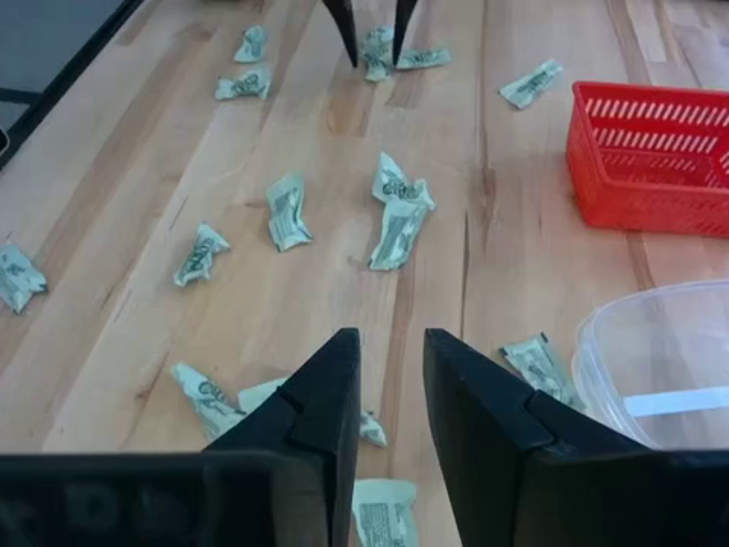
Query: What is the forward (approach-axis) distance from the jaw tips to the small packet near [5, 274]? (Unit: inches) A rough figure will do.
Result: 8 inches
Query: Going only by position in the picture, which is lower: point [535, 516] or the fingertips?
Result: point [535, 516]
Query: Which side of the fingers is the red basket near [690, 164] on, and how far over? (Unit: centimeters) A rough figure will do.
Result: right 27 centimeters
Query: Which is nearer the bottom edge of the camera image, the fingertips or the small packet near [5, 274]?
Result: the fingertips
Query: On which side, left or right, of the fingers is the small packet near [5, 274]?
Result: left
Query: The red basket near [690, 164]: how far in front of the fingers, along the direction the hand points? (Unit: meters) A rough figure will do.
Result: 0.32 meters
